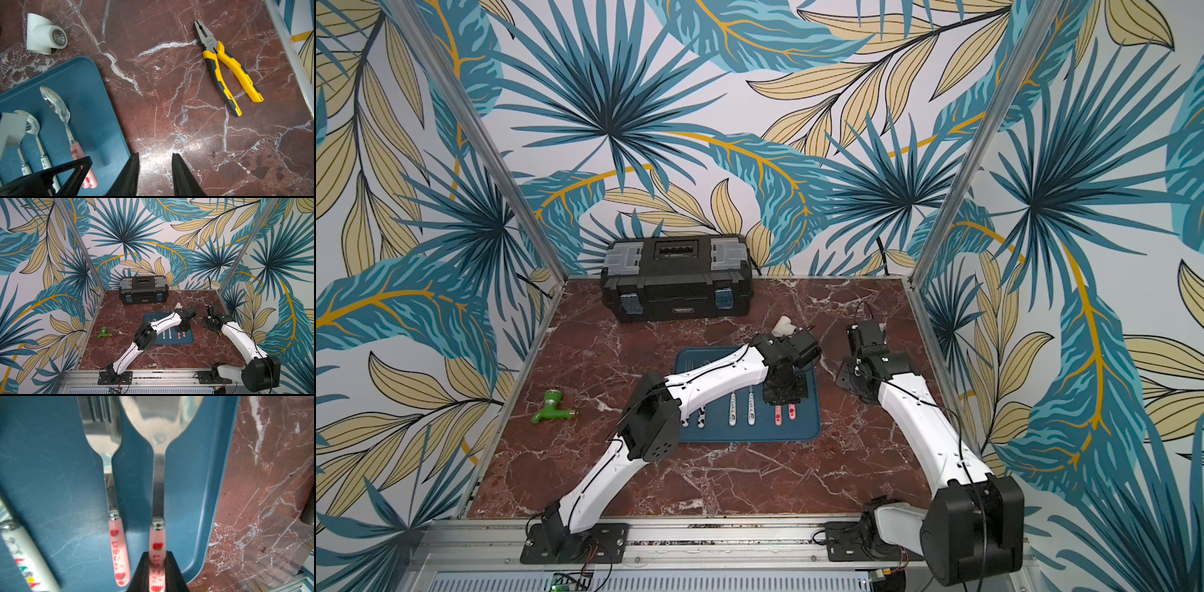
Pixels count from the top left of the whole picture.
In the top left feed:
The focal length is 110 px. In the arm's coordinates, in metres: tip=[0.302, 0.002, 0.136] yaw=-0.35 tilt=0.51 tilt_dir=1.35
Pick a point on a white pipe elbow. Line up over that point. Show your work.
White pipe elbow: pixel (42, 35)
Spot straight below the gripper: (159, 126)
Gap right in the image ≈ -0.211 m
Gap up in the image ≈ 0.155 m
Image right, in the arm's axes = (cos(yaw), sin(yaw)) = (cos(-0.35), sin(-0.35)) = (0.939, -0.343)
Image up, in the arm's axes = (-sin(yaw), cos(yaw)) = (0.343, 0.939)
Move = gap right × image right + gap up × image up = -0.211 × (0.939, -0.343) + 0.155 × (0.343, 0.939) = (-0.145, 0.218) m
Goal = tip + move = (0.302, 0.002) + (-0.145, 0.218) = (0.157, 0.220) m
Distance to move = √((-0.145)² + 0.218²) = 0.262 m
Lined up before the move (within 0.02 m)? 0.262 ≥ 0.02, so no
